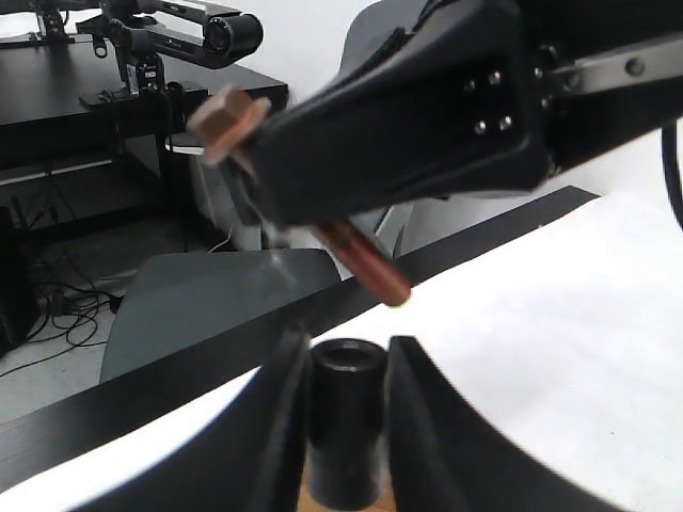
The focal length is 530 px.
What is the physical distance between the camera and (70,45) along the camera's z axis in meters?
1.547

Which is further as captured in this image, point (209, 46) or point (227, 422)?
point (209, 46)

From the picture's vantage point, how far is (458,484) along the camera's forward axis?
0.065 m

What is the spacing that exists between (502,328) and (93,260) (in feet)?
4.925

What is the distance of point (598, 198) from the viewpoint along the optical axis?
0.714 metres

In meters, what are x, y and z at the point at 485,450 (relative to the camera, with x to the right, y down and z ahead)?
(0.020, 0.030, 0.074)

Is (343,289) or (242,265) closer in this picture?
(343,289)

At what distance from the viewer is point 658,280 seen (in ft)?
1.791

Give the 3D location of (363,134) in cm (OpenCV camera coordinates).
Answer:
(0.5, -2.3, 12.2)

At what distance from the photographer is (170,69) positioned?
1169mm

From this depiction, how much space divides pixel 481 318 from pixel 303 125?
1.338 feet

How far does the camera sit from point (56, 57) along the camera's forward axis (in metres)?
1.412

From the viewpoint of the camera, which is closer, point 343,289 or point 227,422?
point 227,422

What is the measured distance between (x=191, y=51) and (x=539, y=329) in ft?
2.545

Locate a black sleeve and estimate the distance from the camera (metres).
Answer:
[347, 427], 0.108 metres

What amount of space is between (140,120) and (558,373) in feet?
3.028

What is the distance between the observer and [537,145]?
0.427 feet

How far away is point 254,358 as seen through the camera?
0.433 metres
